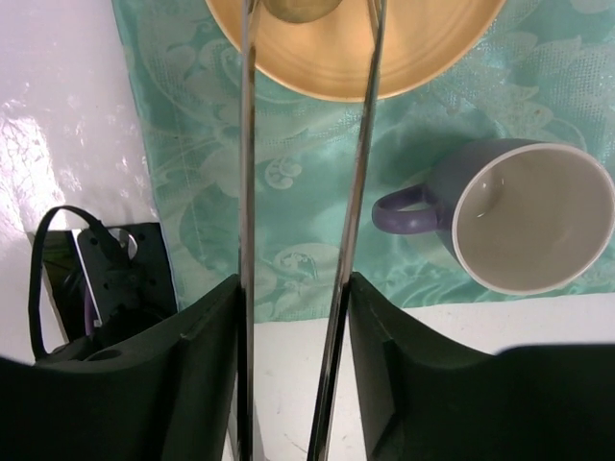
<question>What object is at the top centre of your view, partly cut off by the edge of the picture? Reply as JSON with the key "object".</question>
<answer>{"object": "round orange dish"}</answer>
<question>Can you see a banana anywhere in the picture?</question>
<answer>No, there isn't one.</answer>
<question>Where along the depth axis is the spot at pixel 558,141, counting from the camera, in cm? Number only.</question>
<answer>27.3</answer>
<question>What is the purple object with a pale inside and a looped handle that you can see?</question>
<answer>It is a mug lying on its side.</answer>
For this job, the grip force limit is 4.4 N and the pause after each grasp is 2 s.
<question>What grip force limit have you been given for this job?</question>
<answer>My grip force limit is 4.4 N.</answer>
